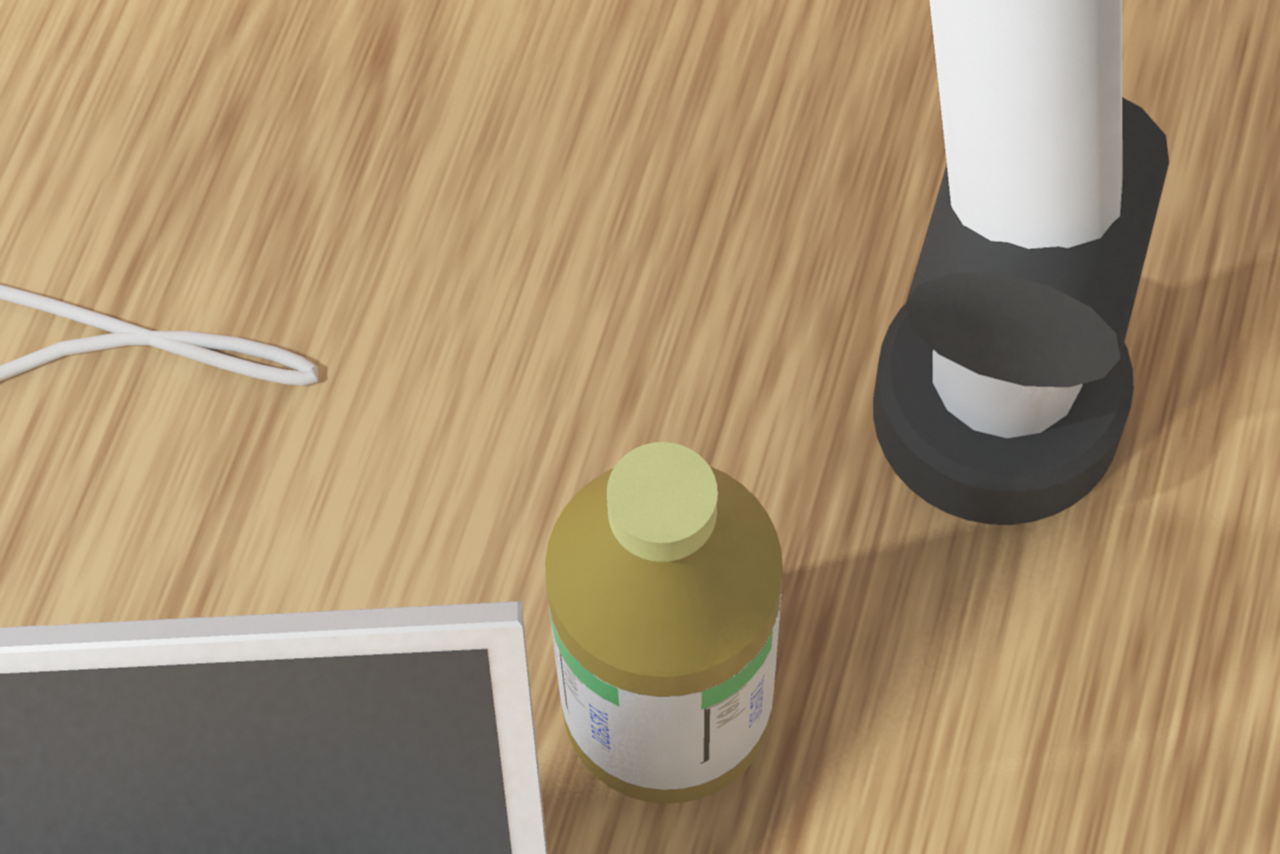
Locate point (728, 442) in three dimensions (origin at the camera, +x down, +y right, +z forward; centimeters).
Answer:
(0.5, 3.0, 90.7)

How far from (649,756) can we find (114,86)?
34.3 centimetres

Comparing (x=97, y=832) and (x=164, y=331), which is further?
(x=164, y=331)

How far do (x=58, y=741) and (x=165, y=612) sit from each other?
0.211m

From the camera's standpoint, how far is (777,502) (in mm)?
897

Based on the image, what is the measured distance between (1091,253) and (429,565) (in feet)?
0.843

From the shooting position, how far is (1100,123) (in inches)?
28.17

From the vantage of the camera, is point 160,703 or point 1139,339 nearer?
point 160,703

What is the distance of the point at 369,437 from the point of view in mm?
910

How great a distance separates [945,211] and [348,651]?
240mm

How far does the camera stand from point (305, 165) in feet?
3.145

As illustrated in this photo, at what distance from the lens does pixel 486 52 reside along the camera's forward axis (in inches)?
38.53

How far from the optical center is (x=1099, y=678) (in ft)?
2.844

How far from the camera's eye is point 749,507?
2.490ft

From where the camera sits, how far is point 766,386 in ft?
3.005

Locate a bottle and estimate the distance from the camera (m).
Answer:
[665,624], 0.737 m

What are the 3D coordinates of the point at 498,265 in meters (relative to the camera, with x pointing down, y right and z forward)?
(-0.057, -0.050, 0.939)

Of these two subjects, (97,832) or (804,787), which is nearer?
(97,832)
